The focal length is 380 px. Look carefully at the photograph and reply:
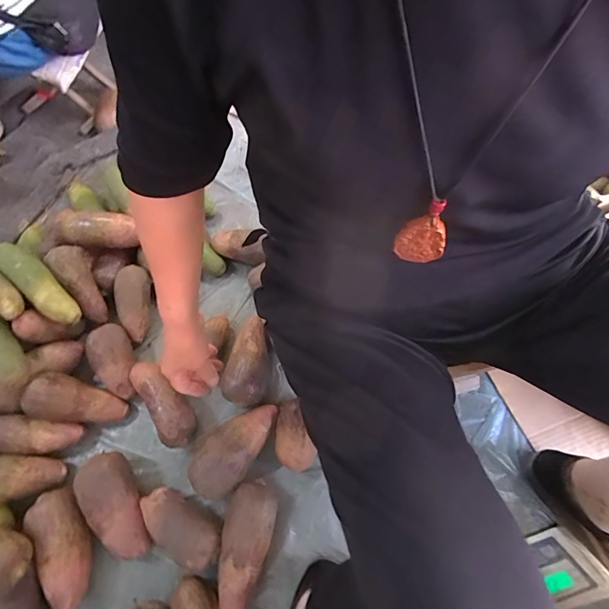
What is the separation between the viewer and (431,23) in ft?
0.549

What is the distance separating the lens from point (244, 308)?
0.807 m

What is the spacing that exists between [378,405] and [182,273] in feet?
0.858

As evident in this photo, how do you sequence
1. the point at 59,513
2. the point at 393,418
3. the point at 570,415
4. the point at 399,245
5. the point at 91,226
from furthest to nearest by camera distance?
the point at 91,226
the point at 570,415
the point at 59,513
the point at 393,418
the point at 399,245

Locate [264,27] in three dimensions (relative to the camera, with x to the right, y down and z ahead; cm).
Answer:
(-1.9, -13.1, 18.1)

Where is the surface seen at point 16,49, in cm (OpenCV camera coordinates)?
(-64.7, -57.2, 86.2)

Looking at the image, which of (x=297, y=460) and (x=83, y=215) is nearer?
(x=297, y=460)

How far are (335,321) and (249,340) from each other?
36.1 cm

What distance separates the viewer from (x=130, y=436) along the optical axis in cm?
71.3

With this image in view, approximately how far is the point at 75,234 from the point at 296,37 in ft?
2.453

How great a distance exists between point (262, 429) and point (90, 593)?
14.06 inches

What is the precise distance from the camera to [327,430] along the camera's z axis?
35.0 cm

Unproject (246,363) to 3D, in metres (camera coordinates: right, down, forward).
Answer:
(-0.100, 0.102, 0.669)

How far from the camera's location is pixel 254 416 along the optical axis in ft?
2.127

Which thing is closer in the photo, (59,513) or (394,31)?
(394,31)

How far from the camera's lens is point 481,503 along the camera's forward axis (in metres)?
0.276

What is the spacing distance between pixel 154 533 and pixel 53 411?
0.903ft

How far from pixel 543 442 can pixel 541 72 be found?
637 millimetres

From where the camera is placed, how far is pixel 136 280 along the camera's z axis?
0.776 meters

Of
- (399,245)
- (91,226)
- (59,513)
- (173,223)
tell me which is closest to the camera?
(399,245)

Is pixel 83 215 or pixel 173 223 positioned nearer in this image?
pixel 173 223

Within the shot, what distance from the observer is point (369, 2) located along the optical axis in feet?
0.542

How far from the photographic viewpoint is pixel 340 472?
1.064 feet
